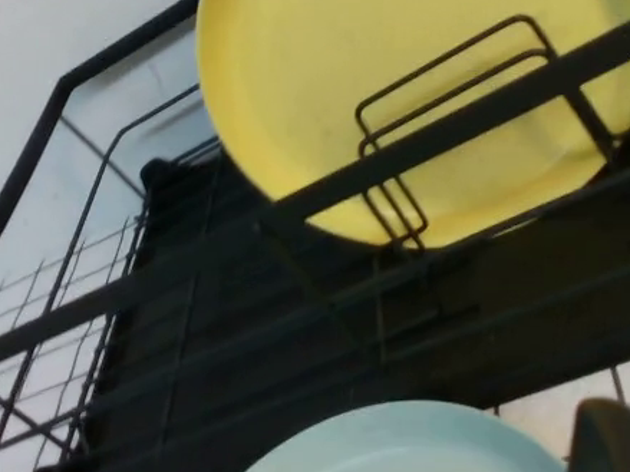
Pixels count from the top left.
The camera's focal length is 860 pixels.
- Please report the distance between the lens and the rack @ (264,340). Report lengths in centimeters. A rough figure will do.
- 45cm.
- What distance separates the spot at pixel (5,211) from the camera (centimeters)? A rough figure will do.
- 50cm.
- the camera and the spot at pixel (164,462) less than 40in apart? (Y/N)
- Y.
